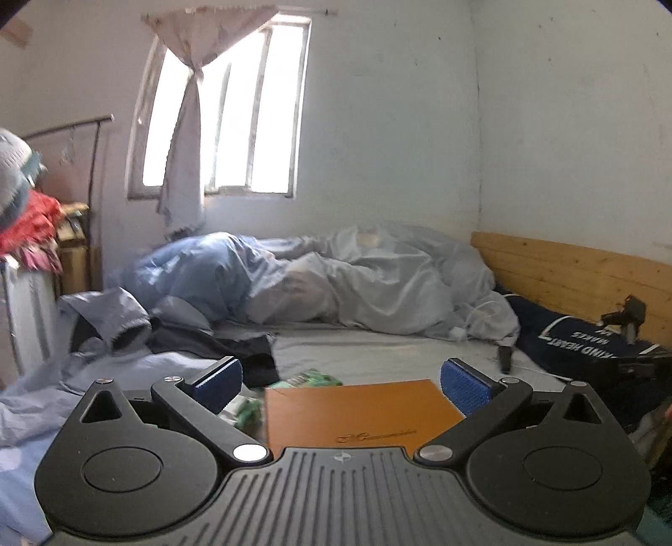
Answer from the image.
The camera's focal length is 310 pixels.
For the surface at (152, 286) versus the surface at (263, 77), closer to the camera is the surface at (152, 286).
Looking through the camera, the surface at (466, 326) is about 1.036 metres away.
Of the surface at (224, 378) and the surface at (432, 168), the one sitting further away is the surface at (432, 168).
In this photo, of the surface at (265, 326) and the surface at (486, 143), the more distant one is the surface at (486, 143).
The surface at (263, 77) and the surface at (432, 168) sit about 0.988 metres from each other.
